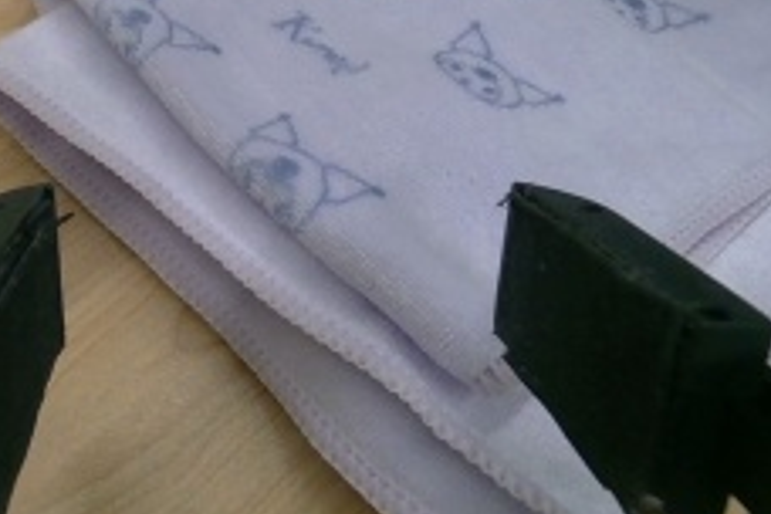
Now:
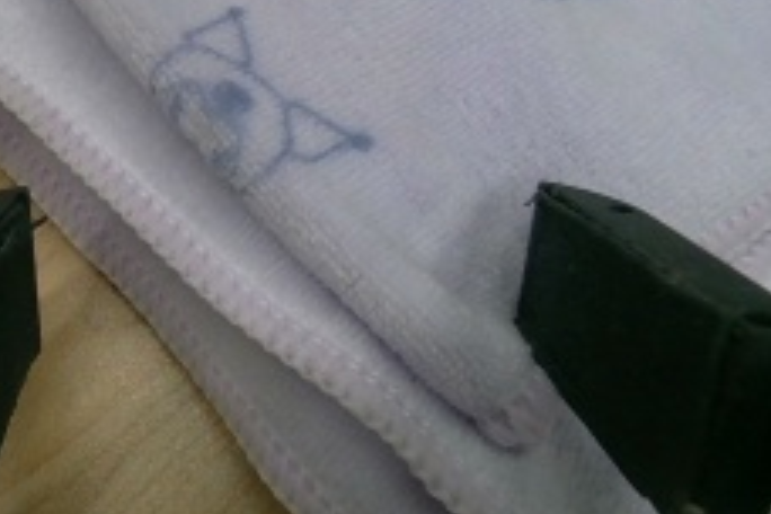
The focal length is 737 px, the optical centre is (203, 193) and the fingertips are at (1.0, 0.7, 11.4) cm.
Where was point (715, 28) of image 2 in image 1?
[625, 128]
